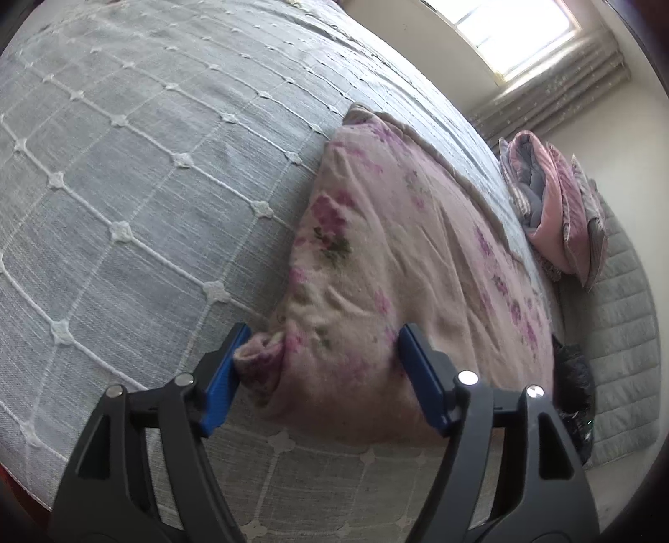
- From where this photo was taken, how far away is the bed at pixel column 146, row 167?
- 14.8 cm
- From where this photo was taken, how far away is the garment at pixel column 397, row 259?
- 13.2 cm
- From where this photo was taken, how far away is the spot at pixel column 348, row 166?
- 14.4 cm
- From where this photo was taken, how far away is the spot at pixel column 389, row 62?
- 66.6 cm
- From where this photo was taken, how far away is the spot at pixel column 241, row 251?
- 17.5 cm
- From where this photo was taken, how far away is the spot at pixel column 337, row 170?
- 14.1 cm
